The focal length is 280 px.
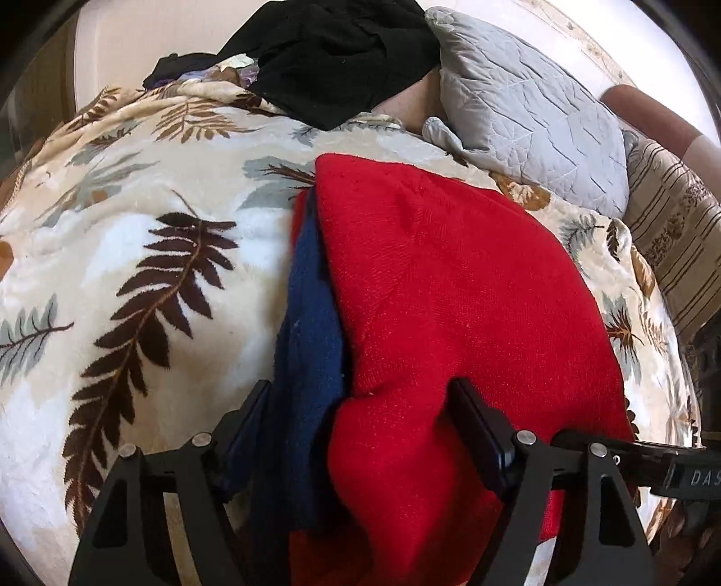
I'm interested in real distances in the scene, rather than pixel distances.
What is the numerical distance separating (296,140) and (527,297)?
284 millimetres

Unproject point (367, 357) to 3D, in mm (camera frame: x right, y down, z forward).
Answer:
(2, 15, 88)

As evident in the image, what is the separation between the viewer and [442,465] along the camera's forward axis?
7.6 cm

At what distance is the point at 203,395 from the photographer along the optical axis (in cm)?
10.1

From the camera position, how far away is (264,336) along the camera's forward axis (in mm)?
128

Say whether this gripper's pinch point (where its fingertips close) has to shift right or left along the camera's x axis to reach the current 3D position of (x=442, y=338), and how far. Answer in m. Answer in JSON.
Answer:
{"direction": "right", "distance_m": 0.032}

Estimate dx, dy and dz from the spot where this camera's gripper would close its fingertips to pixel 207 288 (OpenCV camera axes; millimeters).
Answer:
(-81, -46, 1)

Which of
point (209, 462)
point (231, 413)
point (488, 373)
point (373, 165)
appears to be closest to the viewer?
point (209, 462)

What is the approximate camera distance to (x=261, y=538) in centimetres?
7.2

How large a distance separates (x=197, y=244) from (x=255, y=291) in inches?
2.04

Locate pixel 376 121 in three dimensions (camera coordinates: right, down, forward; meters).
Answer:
(0.027, -0.309, 0.375)

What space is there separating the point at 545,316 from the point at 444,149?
1.116 ft

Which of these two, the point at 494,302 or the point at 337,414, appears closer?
the point at 337,414

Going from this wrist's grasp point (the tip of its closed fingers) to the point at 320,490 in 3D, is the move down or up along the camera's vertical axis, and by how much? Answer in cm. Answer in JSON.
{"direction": "down", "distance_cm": 2.0}

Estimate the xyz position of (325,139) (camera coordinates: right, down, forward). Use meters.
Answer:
(-0.042, -0.207, 0.287)

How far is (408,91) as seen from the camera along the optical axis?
1.239 ft

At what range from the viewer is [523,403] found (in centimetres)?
9.9

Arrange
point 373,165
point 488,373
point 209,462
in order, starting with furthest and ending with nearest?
point 373,165, point 488,373, point 209,462

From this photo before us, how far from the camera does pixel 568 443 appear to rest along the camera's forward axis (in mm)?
93

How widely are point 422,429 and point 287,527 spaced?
57 millimetres

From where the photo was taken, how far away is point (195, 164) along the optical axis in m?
0.199

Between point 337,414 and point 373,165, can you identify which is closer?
point 337,414

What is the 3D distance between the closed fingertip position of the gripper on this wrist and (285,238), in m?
0.100

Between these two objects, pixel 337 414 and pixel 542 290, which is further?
pixel 542 290

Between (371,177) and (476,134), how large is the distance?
0.298m

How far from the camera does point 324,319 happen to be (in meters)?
0.101

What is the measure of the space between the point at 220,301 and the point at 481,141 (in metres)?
0.384
